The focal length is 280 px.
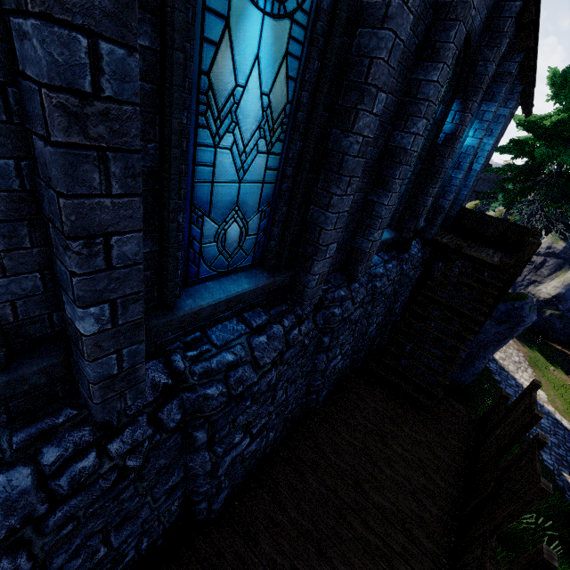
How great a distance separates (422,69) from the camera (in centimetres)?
445

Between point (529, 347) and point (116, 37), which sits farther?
point (529, 347)

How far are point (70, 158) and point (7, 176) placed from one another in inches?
20.3

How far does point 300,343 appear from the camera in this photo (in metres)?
4.85

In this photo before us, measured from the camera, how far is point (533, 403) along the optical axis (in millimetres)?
5133

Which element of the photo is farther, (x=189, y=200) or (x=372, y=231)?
(x=372, y=231)

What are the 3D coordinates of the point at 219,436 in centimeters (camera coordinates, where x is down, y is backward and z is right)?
(200, -376, -86)

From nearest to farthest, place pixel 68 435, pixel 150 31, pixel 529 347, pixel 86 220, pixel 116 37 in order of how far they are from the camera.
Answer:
pixel 116 37, pixel 86 220, pixel 150 31, pixel 68 435, pixel 529 347

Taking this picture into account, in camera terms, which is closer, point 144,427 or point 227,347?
point 144,427

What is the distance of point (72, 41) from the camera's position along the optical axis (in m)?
1.25

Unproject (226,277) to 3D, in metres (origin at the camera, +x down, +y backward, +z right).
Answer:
(-0.09, -3.56, -0.73)

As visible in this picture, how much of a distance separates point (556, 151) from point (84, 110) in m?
15.8

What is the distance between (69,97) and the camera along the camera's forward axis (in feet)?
4.37

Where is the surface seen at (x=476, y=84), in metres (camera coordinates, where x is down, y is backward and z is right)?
(-4.47, -6.34, 4.27)

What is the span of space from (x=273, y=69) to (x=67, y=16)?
74.9 inches

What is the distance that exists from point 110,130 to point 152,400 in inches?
99.9

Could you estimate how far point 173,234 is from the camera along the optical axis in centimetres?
248

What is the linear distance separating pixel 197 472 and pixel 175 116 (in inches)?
163

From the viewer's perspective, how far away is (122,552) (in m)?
3.20

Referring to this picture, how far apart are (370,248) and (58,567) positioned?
5894 millimetres

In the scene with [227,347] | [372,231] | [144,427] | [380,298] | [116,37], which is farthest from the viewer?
[380,298]

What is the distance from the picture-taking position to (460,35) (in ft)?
13.8

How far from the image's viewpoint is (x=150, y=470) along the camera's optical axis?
3111mm
